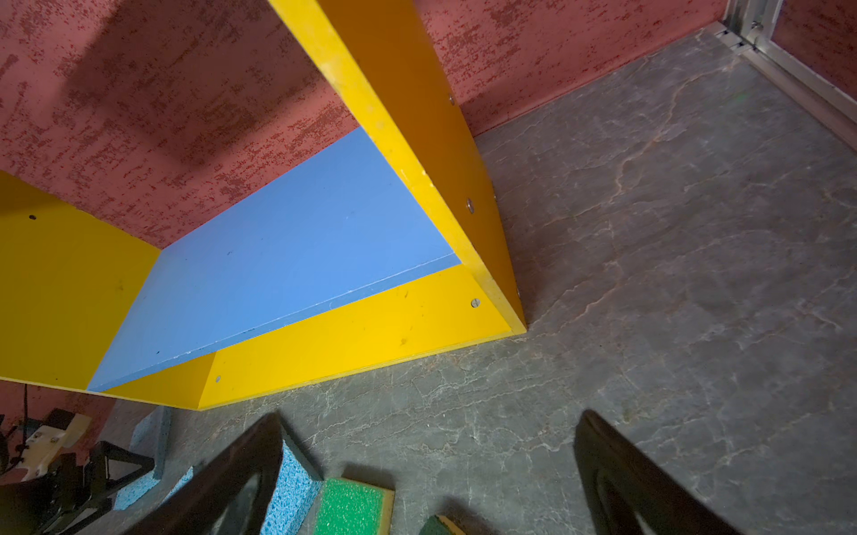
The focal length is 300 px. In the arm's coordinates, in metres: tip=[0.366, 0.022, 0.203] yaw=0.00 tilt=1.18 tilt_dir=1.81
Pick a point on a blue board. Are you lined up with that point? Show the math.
Blue board: pixel (331, 236)
Spot straight below the gripper: (544, 472)
Gap right in the picture ≈ -0.108 m
Gap up in the picture ≈ 0.154 m
Picture right, in the arm's axes = (cos(yaw), sin(yaw)) = (cos(0.00), sin(0.00)) = (1.000, 0.000)
Picture up, in the arm's axes = (-sin(yaw), cos(yaw)) = (0.000, 1.000)
Move = gap right × picture right + gap up × picture up = -0.108 × (1.000, 0.000) + 0.154 × (0.000, 1.000) = (-0.108, 0.154) m
New position = tip + move = (0.366, 0.022) + (-0.108, 0.154) = (0.258, 0.176) m
Distance to move = √((-0.108)² + 0.154²) = 0.188 m
Lined up (within 0.02 m)? 0.188 ≥ 0.02, so no
